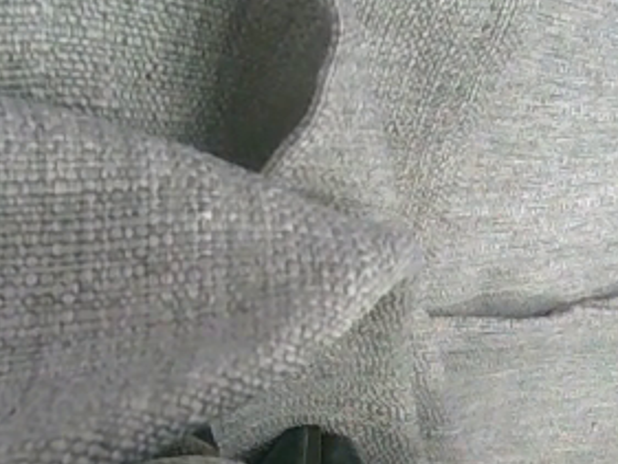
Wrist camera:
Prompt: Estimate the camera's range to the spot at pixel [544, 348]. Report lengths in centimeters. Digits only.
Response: 19.5

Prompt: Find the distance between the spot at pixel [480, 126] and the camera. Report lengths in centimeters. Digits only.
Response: 15.1

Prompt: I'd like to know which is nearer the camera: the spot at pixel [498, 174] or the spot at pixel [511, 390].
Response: spot at pixel [498, 174]

